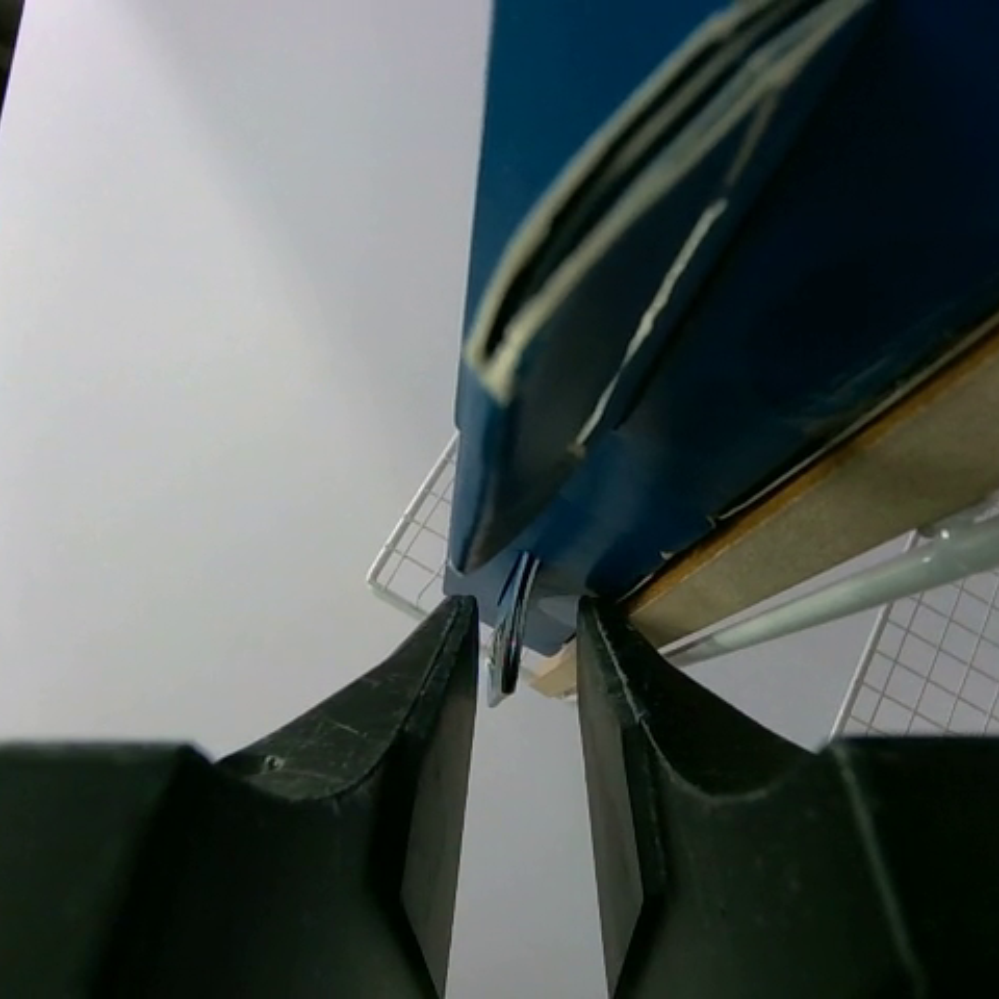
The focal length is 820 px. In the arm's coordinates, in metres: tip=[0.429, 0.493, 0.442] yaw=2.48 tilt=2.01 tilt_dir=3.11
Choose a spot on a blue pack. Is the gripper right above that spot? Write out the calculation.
Blue pack: pixel (806, 188)
Spot straight below the gripper: (525, 606)
Error right in the image ≈ 0.025 m
Error up in the image ≈ -0.111 m (measured in the arm's xy plane; from this camera angle, the point appears above the landing spot)
Image right, in the arm's axes = (cos(yaw), sin(yaw)) = (cos(2.48), sin(2.48)) = (-0.789, 0.614)
Image up, in the arm's axes = (-sin(yaw), cos(yaw)) = (-0.614, -0.789)
Move = error right * image right + error up * image up = 0.025 * (-0.789, 0.614) + (-0.111) * (-0.614, -0.789) = (0.048, 0.103) m
New position = tip + move = (0.429, 0.493) + (0.048, 0.103) = (0.477, 0.596) m
Distance to move = sqrt(0.048^2 + 0.103^2) = 0.114 m
Lined up (within 0.02 m)? 0.114 >= 0.02, so no
